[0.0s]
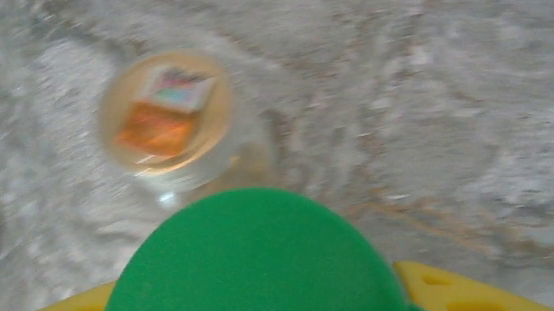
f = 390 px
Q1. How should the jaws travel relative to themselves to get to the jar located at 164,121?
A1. left by 3.1 cm, up by 3.2 cm, forward by 2.5 cm

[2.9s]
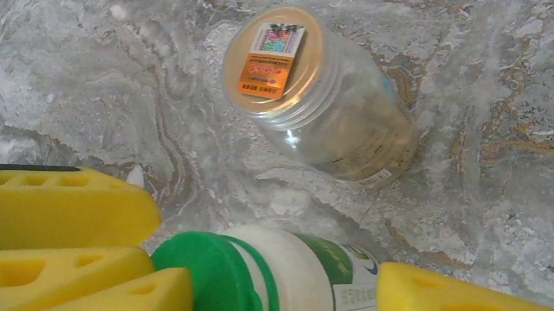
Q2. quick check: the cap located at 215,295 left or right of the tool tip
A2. left

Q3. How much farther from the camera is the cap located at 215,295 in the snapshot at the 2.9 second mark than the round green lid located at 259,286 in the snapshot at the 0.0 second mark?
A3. 3.8 cm

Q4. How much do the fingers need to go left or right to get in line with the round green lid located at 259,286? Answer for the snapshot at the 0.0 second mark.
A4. left by 0.4 cm

